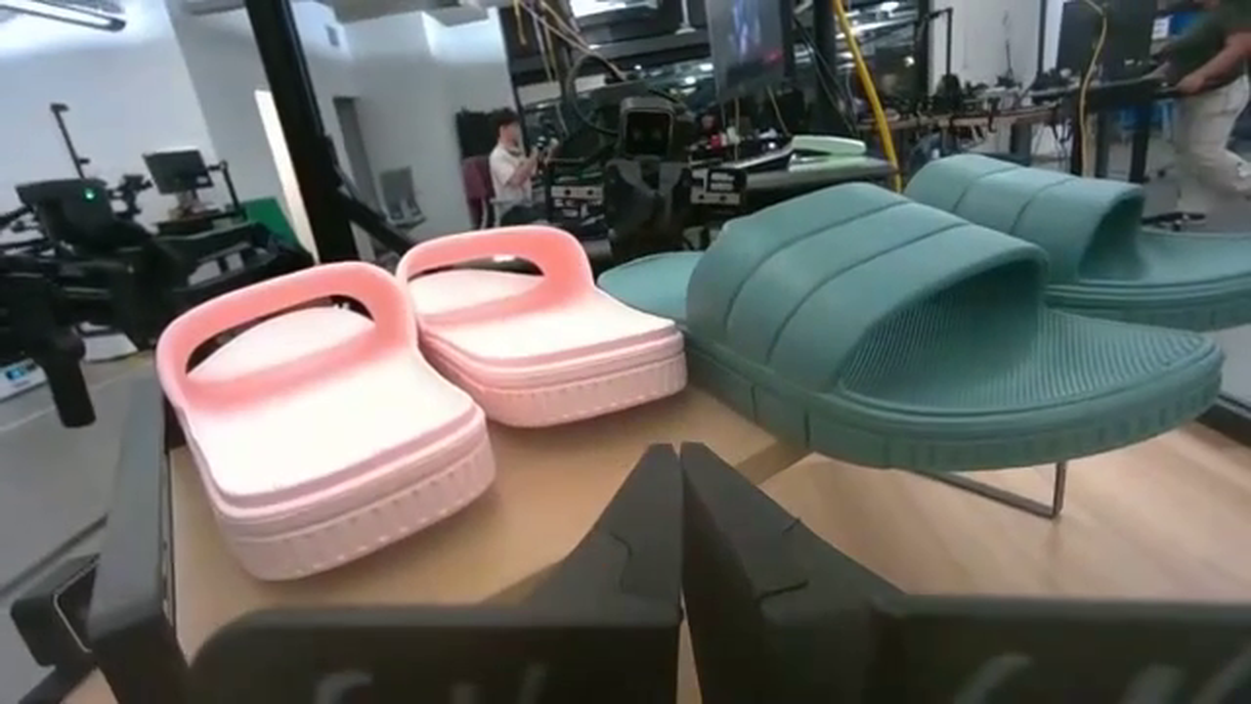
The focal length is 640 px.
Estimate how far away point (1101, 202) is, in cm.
24.1
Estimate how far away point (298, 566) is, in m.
0.15
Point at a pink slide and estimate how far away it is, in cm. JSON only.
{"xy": [337, 437], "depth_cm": 18.0}
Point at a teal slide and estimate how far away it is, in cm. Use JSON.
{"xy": [880, 341], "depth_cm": 18.3}
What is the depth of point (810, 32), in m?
1.14
